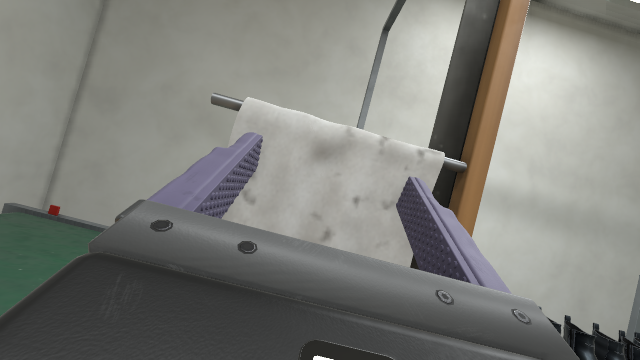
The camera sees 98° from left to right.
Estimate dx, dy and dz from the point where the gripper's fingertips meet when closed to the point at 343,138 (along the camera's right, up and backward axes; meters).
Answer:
(0.012, 0.030, -0.051)

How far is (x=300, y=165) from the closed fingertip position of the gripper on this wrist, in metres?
0.054

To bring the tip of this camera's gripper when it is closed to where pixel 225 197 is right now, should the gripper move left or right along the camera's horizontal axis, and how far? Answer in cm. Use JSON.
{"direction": "left", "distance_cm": 5.0}

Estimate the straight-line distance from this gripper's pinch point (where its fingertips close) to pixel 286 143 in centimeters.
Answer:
6.5

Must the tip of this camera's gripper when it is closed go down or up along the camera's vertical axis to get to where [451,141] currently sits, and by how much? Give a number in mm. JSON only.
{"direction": "up", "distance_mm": 36}

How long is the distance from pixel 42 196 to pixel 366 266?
2160 mm

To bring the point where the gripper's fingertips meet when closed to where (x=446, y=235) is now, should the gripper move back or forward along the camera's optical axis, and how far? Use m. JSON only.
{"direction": "back", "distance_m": 0.062}

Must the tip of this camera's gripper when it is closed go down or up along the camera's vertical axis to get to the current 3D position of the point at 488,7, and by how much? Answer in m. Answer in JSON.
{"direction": "up", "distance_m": 0.182}

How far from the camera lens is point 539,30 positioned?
1778 millimetres

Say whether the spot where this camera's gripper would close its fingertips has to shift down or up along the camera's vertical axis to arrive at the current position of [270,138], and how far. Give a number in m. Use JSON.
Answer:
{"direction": "up", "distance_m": 0.029}

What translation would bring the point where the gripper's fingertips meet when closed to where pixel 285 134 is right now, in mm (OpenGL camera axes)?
(-37, 33, -49)

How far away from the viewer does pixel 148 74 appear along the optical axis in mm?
1634

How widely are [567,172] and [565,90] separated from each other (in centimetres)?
51.9

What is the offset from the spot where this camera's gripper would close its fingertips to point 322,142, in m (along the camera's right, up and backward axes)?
(-0.006, 0.026, -0.048)

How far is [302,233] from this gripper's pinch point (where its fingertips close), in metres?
0.073

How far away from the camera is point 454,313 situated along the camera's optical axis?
0.218ft

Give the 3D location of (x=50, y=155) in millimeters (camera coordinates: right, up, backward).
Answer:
(-1484, 135, -1550)

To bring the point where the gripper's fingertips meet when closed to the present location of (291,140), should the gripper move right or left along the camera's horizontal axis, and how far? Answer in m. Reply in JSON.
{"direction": "left", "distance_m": 0.032}

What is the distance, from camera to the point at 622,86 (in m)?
1.803

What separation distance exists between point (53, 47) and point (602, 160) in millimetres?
3194
